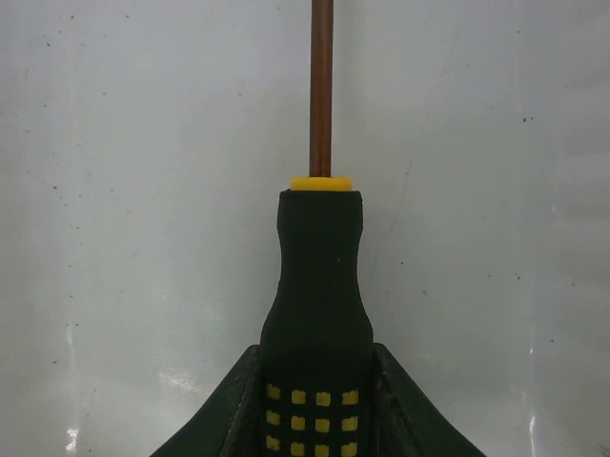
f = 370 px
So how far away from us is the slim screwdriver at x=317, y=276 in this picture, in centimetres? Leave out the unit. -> 7.5
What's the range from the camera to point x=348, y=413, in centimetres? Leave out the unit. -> 7.0
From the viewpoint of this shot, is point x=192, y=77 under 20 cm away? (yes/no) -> Yes.
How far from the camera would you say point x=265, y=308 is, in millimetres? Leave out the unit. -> 100
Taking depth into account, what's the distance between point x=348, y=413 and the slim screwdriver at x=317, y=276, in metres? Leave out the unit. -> 0.027
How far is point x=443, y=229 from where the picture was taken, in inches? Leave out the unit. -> 3.8
